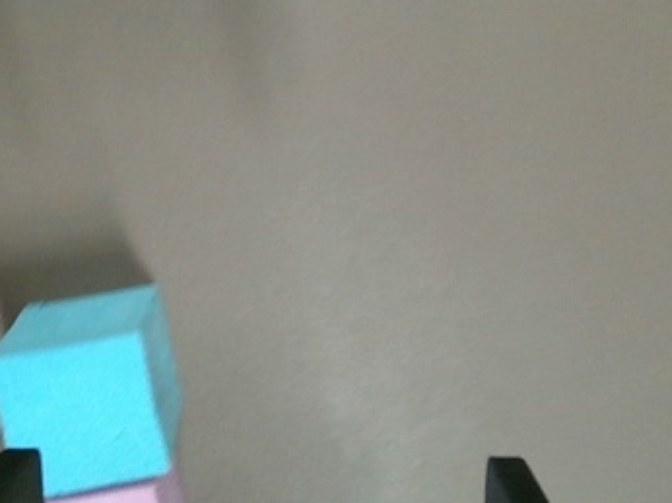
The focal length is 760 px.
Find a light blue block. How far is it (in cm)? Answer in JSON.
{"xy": [80, 371], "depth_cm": 27.3}
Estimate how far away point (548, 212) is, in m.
0.348
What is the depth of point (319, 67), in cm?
32.4
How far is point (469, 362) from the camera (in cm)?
35.8
